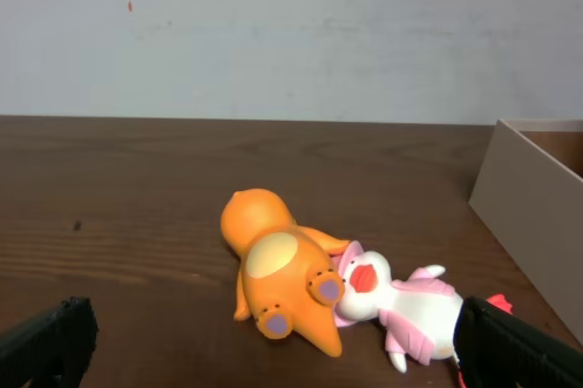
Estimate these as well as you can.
To approach the white duck toy @ (415, 305) from the side away from the orange toy @ (291, 287), do I come in from the left or right, in the camera view?
right
Suppose the white duck toy @ (415, 305) gets carried past the orange toy @ (291, 287) to its far side. Would it go right or left across the image?
left
